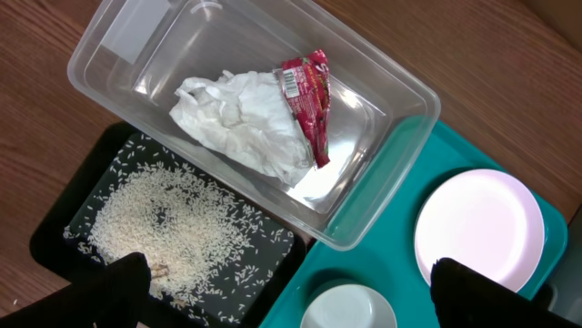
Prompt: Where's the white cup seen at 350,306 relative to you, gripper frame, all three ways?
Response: right 0.078 m; down 0.273 m; forward 0.202 m

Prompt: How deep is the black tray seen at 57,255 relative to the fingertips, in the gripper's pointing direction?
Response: around 0.199 m

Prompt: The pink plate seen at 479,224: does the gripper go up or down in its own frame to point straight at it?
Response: down

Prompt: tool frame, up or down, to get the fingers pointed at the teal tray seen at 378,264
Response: down

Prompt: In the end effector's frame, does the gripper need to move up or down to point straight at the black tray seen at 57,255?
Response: down

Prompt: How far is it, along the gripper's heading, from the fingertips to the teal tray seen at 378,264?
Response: around 0.231 m

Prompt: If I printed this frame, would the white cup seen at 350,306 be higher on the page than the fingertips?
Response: no

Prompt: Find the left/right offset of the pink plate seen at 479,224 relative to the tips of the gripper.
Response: right 0.262 m

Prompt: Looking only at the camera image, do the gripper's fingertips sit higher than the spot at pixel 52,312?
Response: yes

